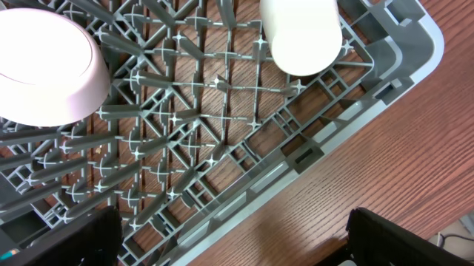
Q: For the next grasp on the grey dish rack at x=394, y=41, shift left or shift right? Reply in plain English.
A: The lateral correction needed for the grey dish rack at x=394, y=41 is to the right.
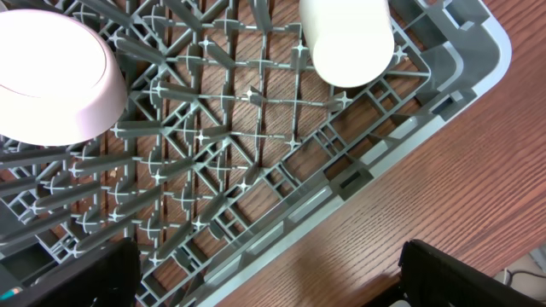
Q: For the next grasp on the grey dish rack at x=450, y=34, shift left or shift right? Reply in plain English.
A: The lateral correction needed for the grey dish rack at x=450, y=34 is to the right.
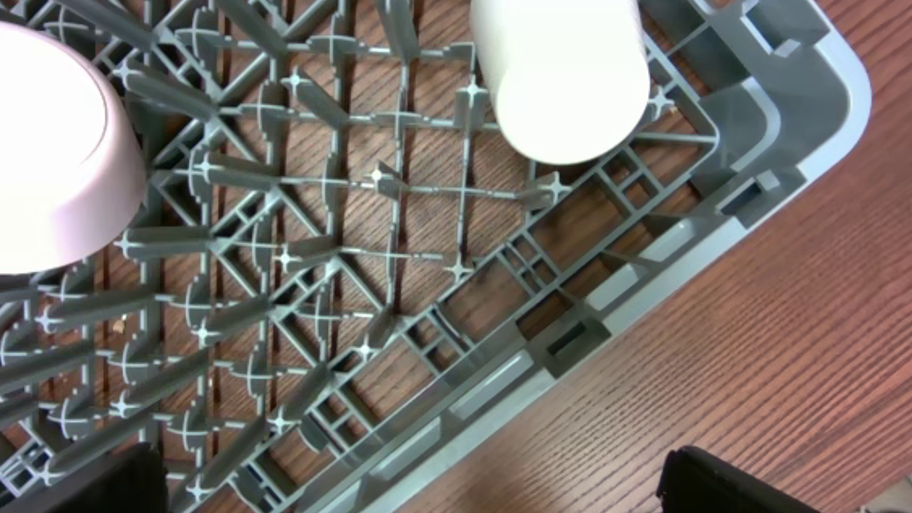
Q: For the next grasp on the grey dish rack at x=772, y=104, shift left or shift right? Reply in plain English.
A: The lateral correction needed for the grey dish rack at x=772, y=104 is to the right.
